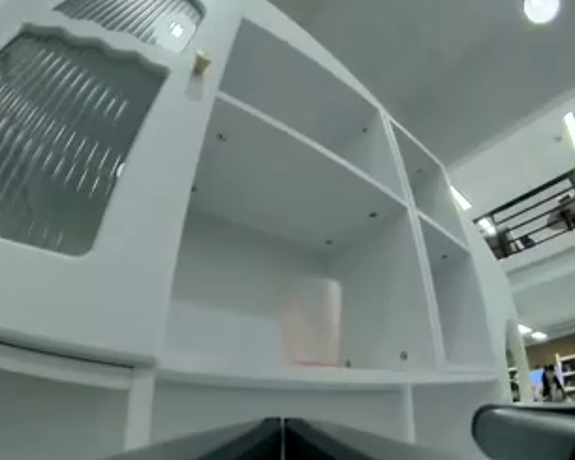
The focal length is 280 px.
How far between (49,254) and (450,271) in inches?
31.60

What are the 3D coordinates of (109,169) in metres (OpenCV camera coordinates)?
(-0.143, -0.053, 0.212)

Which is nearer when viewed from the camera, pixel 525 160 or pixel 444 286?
pixel 444 286

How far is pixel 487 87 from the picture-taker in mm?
3394

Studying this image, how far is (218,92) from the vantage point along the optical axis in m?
0.35

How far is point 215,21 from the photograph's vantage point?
1.382ft

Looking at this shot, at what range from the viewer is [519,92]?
3.32 metres

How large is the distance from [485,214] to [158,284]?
537.6 centimetres

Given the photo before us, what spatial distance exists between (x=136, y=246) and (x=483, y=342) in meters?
0.72

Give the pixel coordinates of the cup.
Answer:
[310,322]

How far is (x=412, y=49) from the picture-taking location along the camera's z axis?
10.481 ft

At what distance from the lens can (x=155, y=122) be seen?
0.25 meters

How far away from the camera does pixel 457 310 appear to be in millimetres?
632

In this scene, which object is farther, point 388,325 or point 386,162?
point 386,162

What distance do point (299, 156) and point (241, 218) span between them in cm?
19.3

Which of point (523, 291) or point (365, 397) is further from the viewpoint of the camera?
point (523, 291)

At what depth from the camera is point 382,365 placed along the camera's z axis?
1.465ft

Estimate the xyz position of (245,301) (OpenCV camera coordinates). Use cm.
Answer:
(-7.9, 13.1, 50.9)
